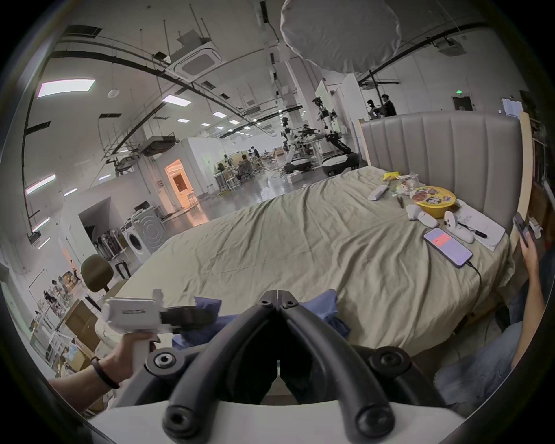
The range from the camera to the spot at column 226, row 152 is 717 cm.
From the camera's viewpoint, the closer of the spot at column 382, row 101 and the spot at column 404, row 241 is the spot at column 404, row 241.
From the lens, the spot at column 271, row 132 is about 704 cm away.
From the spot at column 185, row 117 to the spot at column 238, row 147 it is 315 cm.
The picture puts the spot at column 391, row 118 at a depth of 64 cm.
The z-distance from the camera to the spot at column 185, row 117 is 603 cm.
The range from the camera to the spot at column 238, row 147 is 718 cm.
